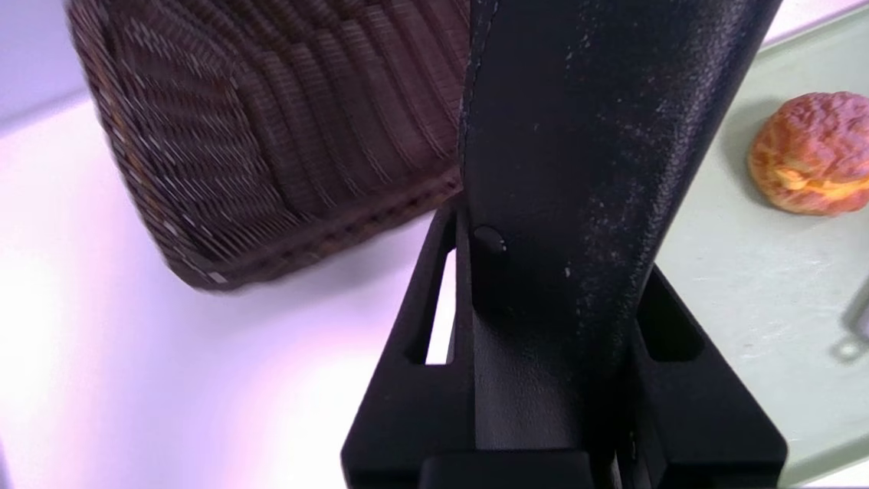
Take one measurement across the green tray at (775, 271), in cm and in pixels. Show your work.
Real size ≈ 30.0 cm
Edges: (818, 28), (818, 475)
Size in the image = 475 - 28 = 447 px
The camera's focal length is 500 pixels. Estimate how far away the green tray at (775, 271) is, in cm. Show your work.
Distance from the camera = focal length * real size / size in the image = 500 * 30.0 / 447 = 33.6 cm
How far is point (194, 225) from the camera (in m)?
0.260
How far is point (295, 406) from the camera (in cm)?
34.4
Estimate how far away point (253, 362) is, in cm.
34.9
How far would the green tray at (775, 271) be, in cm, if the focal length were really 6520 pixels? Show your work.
Distance from the camera = focal length * real size / size in the image = 6520 * 30.0 / 447 = 437.6 cm
